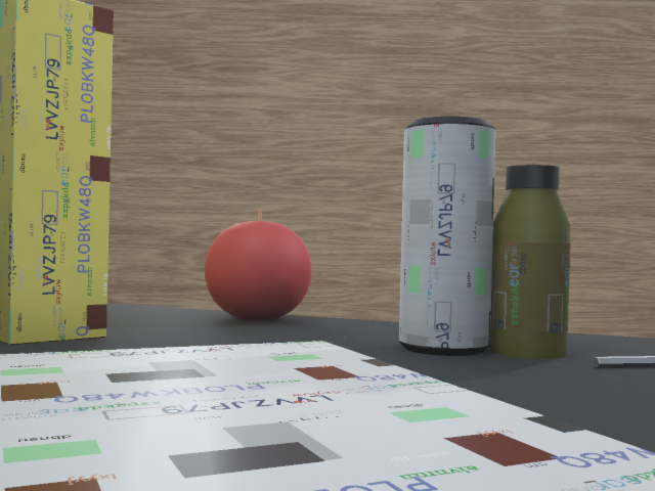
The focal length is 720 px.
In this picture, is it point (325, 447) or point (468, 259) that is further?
point (468, 259)

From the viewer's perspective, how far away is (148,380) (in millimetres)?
313

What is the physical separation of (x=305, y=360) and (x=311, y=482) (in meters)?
0.186

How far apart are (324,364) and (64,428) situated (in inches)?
6.06

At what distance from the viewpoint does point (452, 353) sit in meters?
0.399

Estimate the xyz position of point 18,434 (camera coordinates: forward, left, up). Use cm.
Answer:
(22.5, 9.7, -5.9)

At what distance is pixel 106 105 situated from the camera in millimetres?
435

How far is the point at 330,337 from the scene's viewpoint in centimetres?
46.5

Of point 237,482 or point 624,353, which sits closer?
point 237,482

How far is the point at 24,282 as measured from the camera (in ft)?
1.325

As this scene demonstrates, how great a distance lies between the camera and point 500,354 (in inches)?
16.04

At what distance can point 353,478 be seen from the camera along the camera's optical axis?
19.1 cm

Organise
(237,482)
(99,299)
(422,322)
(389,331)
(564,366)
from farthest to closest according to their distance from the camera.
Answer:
(389,331)
(99,299)
(422,322)
(564,366)
(237,482)

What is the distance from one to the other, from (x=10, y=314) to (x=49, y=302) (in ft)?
0.074

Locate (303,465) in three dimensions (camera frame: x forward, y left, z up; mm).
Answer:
(200, 7, -62)

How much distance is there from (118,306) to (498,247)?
0.360 meters

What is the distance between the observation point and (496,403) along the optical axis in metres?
0.284
